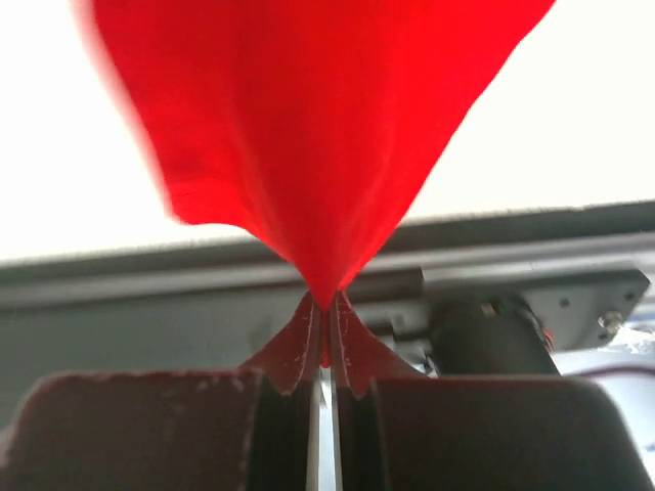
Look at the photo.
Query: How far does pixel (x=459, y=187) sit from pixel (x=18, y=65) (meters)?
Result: 0.183
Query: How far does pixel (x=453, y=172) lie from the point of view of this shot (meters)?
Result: 0.185
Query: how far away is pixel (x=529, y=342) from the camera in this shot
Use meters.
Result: 0.211
